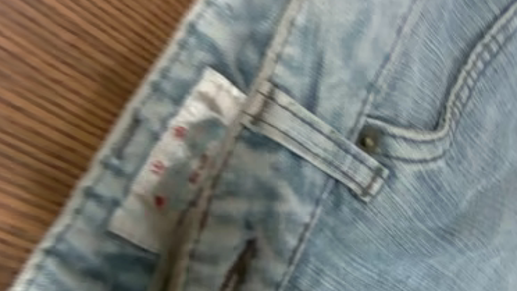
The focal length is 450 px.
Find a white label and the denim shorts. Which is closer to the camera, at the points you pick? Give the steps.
White label: at (157, 199), depth: about 13.0 cm
Denim shorts: at (380, 173), depth: about 16.0 cm
Compare the depths: 13.0 < 16.0
Answer: white label
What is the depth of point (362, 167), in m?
0.155
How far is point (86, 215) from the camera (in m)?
0.122
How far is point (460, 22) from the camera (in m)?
0.164
